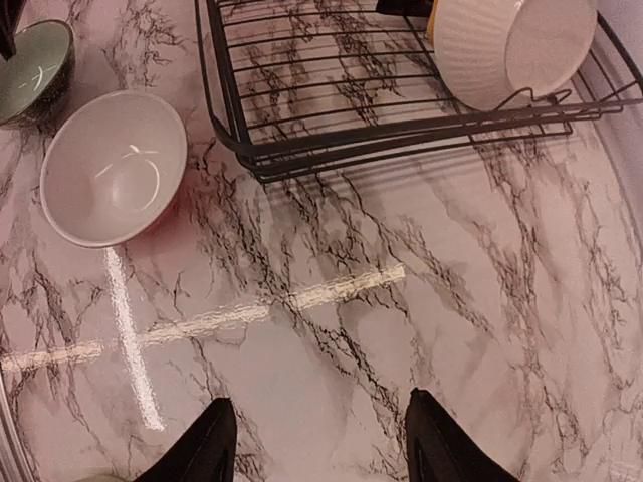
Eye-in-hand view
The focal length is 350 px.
Figure out whether the bowl located at 115,160 lies left or right of the hand.
left
fingertips to the dish rack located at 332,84, forward component along the gripper's axis only? I need it in inches.
10.4 inches
Along the approach direction, how far must the gripper still advance to reach the bowl located at 115,160? I need it in inches.
7.8 inches
